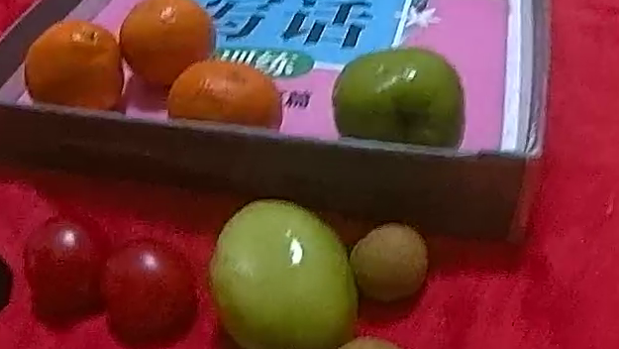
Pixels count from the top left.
With an aperture of 20 millimetres, is the gripper too narrow for the green apple @ (396, 95)?
Answer:
yes
Hey, can you tell me if the smooth green fruit @ (280, 270) is narrower than 20 millimetres?
Answer:
no
For a robot that picked up the smooth green fruit @ (280, 270), which way would it carry it to reach the green apple @ (396, 95), left or right in the frame?
Answer:
right
On the screen, which way vertically is the smooth green fruit @ (280, 270) from the green apple @ (396, 95)? Up or down?
Answer:
down
